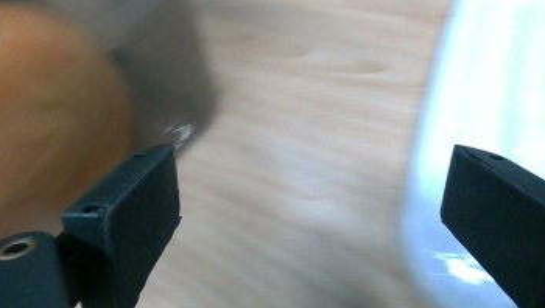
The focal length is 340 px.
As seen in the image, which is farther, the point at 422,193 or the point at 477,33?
the point at 477,33

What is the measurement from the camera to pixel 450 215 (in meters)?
0.095

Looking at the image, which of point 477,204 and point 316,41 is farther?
point 316,41

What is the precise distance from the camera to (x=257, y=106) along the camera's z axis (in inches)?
7.68

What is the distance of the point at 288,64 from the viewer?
21.1 cm

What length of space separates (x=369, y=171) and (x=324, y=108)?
0.047 m

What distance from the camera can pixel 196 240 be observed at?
15.4cm

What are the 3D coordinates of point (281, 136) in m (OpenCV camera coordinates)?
(0.005, -0.010, 0.181)

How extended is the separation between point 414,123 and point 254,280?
0.111 metres

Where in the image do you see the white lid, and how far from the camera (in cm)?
(523, 78), 18.0 cm

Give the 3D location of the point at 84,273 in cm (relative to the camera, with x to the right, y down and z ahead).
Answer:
(-3.7, 2.3, 6.7)

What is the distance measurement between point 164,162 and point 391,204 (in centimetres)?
10.3

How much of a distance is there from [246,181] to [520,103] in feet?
0.479

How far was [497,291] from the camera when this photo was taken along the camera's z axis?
0.401 ft

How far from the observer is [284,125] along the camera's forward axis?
0.606 ft

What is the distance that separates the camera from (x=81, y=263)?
66 mm

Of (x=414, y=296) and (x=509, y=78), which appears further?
(x=509, y=78)

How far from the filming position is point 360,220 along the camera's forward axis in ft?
0.487
